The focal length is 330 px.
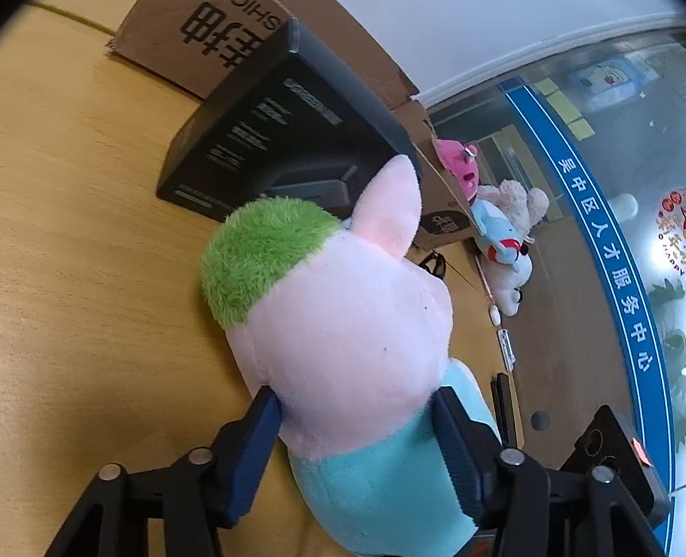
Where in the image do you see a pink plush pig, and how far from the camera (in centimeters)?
(348, 343), 10.5 centimeters

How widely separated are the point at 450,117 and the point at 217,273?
1265 mm

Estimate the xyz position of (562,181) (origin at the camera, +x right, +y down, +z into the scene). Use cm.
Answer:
(66.8, -31.4, 80.8)

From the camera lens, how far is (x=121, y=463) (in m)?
0.088

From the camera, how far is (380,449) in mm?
111

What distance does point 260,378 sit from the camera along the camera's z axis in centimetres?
11.8

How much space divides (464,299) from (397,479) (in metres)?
0.498

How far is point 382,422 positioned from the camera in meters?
0.108

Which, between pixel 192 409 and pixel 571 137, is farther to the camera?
pixel 571 137

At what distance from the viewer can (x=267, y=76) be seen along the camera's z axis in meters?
0.103

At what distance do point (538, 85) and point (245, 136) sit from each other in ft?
4.190

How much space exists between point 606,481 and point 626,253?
3.058 feet

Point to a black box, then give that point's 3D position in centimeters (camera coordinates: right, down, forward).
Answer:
(274, 131), at (-2.9, -6.3, 12.7)

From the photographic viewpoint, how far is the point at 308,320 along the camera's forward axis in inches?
4.20

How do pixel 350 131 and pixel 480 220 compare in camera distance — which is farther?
pixel 480 220

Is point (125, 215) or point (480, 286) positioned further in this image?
point (480, 286)

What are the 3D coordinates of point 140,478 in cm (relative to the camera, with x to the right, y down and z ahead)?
(-5.6, 5.3, 6.4)

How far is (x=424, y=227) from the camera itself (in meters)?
0.380

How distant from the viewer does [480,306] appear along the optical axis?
66.4 centimetres
